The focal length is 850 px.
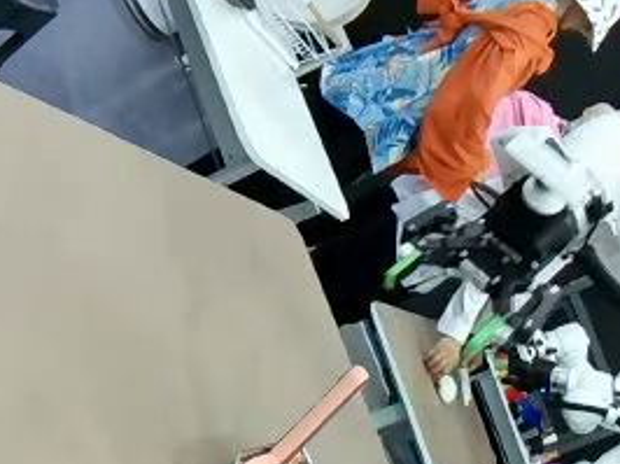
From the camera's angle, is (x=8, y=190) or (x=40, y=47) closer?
(x=8, y=190)

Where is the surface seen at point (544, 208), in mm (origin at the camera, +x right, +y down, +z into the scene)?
(206, -23, 728)

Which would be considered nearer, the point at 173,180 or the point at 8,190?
the point at 8,190

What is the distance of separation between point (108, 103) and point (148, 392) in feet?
7.691

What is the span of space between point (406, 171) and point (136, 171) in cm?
146.3

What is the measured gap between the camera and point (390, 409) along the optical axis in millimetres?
2026

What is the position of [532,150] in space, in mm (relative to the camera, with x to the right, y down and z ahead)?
(201, -77, 749)

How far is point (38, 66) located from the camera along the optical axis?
2538 mm

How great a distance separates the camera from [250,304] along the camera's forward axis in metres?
0.999

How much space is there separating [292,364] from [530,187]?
42.8 cm

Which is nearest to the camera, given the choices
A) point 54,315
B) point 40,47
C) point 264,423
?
point 54,315

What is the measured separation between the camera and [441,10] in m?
2.189

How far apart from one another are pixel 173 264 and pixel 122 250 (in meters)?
0.100

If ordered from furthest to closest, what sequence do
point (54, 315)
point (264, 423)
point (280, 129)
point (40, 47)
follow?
1. point (40, 47)
2. point (280, 129)
3. point (264, 423)
4. point (54, 315)

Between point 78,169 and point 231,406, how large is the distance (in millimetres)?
276

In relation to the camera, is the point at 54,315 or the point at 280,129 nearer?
the point at 54,315

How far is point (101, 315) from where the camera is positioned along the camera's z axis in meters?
0.663

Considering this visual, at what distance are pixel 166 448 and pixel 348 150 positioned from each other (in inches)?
66.80

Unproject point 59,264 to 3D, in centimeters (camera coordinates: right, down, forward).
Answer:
(-19.5, 2.3, 64.0)

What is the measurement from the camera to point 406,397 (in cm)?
204.1

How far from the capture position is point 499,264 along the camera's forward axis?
735 millimetres

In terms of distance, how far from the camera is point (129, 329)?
695 mm

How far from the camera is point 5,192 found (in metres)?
0.611
